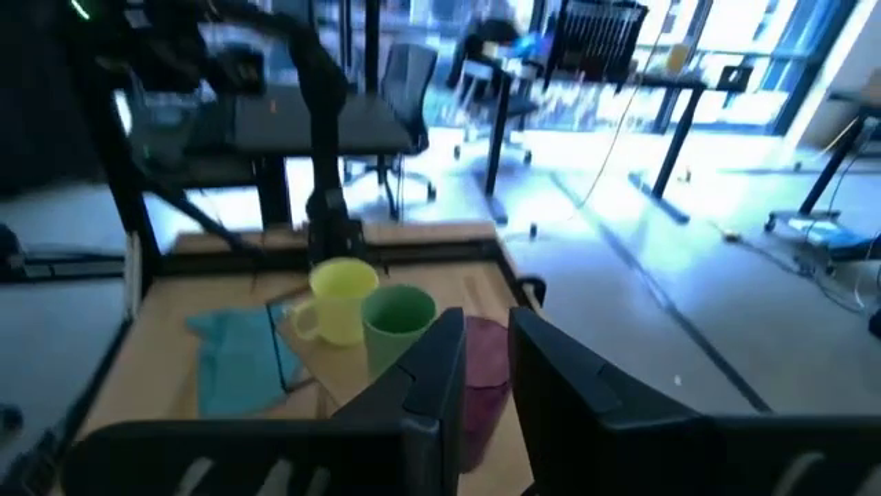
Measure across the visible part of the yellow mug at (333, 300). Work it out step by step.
Real size ~ 11.3 cm
Endpoints: (323, 338), (345, 257)
Size in pixels = sqrt((345 - 323)**2 + (338 - 257)**2) = 84 px
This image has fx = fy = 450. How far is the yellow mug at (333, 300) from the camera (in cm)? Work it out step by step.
Depth = focal length * real size / size in pixels = 450 * 11.3 / 84 = 60.5 cm
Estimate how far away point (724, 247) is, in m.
3.14
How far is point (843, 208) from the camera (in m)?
3.57
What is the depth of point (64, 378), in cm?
163.4
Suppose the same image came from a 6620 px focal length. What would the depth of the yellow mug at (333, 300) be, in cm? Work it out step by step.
Depth = focal length * real size / size in pixels = 6620 * 11.3 / 84 = 890.5 cm
